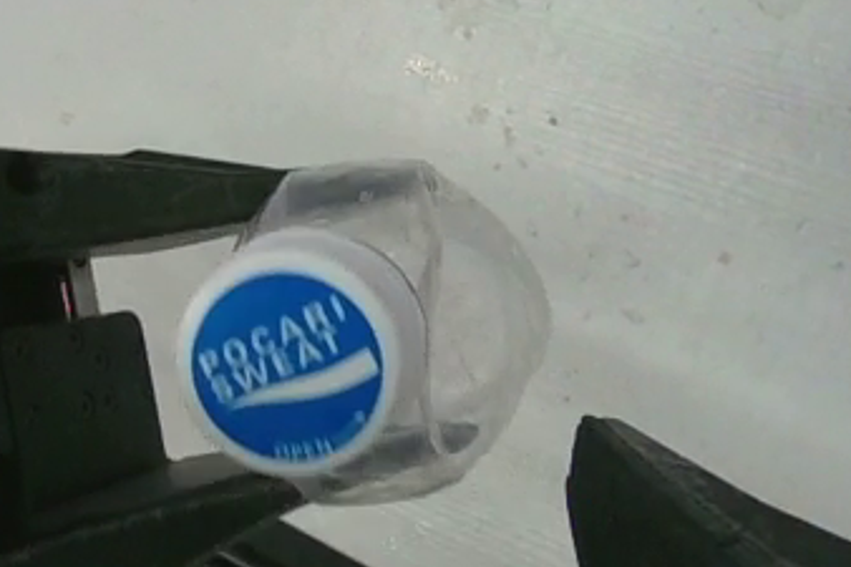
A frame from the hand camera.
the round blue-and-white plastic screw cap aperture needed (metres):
0.03
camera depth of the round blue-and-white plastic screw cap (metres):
0.13
